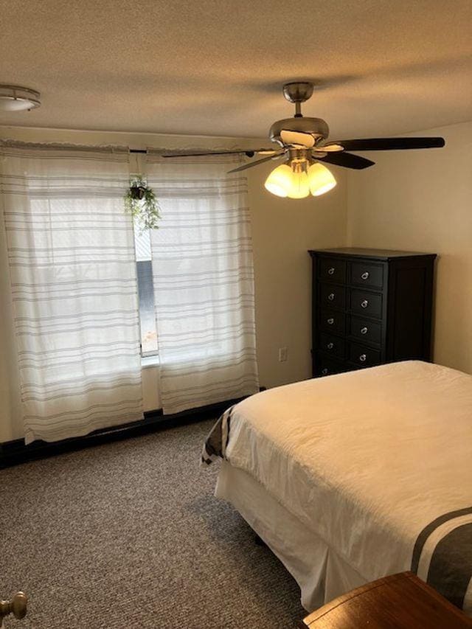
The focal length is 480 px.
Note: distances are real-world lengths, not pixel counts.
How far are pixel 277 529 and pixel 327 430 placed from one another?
51 centimetres

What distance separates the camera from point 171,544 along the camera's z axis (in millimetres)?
2523

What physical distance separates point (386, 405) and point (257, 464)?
0.70 meters

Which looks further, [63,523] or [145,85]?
[63,523]

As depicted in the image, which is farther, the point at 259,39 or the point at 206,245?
the point at 206,245

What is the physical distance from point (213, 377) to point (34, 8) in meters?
3.09

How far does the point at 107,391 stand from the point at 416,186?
2937 millimetres

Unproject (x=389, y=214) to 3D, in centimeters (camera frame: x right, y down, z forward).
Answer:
(133, -86, 414)

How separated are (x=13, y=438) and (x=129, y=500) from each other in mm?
1142

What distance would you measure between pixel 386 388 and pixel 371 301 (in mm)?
1265

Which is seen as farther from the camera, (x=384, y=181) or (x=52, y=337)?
(x=384, y=181)

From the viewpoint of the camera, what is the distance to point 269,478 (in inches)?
85.1

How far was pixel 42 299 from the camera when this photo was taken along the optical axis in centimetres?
334

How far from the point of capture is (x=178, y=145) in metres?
3.75

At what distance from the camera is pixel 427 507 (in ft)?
5.12

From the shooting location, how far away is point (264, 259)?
4.23 meters

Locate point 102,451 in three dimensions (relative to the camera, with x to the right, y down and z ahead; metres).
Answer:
(-1.00, 1.03, 3.61)

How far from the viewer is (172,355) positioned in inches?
154

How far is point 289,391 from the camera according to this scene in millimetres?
2596

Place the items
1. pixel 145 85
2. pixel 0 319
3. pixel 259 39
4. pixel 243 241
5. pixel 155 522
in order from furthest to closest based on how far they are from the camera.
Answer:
pixel 243 241
pixel 0 319
pixel 155 522
pixel 145 85
pixel 259 39

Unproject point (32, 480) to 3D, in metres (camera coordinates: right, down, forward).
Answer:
(-1.37, 1.11, 3.22)

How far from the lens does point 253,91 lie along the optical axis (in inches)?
91.2

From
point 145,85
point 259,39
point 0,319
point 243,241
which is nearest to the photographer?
point 259,39
